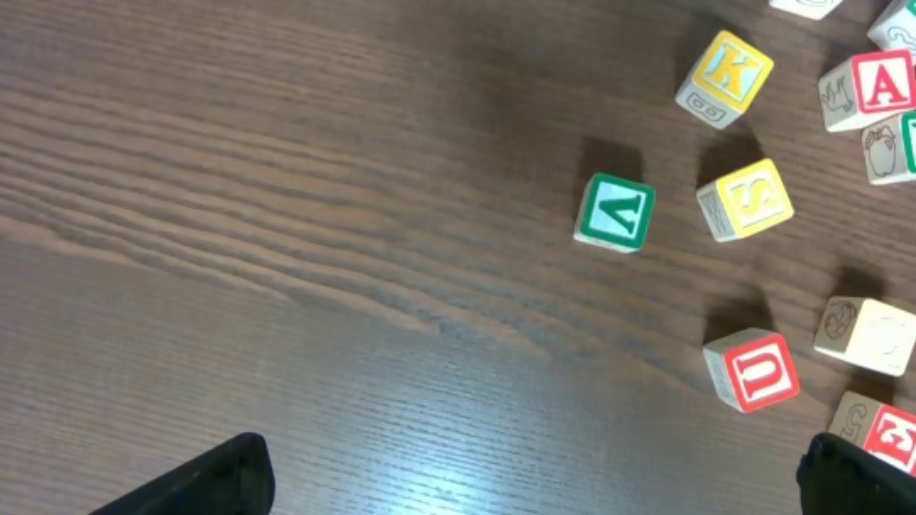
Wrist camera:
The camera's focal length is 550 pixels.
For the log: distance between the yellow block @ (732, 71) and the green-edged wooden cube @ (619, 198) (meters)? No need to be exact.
Around 0.08 meters
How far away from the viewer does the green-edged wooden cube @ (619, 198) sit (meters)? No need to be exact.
Around 0.26 meters
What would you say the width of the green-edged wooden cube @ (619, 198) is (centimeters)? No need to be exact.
Around 3 centimeters
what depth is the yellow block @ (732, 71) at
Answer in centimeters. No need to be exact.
Around 26 centimeters
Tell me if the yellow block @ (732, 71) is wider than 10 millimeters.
Yep
